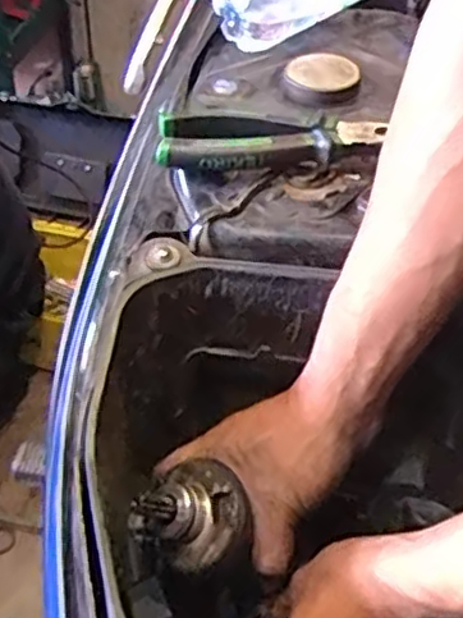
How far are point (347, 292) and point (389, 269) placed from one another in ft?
0.109

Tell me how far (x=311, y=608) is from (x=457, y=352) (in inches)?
6.68

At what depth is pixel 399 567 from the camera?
369mm

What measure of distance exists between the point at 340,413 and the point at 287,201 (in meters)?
0.132

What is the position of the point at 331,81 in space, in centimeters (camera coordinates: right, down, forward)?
(7.3, -16.5, 54.7)

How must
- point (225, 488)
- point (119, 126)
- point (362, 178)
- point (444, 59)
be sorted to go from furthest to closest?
point (119, 126)
point (362, 178)
point (225, 488)
point (444, 59)

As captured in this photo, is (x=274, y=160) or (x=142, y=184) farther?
(x=142, y=184)

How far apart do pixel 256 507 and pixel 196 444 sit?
0.056 m

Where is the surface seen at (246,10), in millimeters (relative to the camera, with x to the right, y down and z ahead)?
(12, -229, 574)

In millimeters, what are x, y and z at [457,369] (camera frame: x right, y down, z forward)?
(136, 35, 482)

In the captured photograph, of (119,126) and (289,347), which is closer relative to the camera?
(289,347)

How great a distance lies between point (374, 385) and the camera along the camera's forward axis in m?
0.437

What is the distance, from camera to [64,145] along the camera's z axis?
155.2 cm

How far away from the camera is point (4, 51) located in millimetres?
1519

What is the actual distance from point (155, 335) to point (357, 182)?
16.4cm

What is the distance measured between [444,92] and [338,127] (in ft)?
0.547

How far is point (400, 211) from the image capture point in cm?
37.4

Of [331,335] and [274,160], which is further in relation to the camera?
[274,160]

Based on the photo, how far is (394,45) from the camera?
2.068 ft

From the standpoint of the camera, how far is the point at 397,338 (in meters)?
0.414

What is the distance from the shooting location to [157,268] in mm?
461

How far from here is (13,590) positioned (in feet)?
3.763

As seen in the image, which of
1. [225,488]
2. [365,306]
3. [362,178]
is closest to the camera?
[365,306]
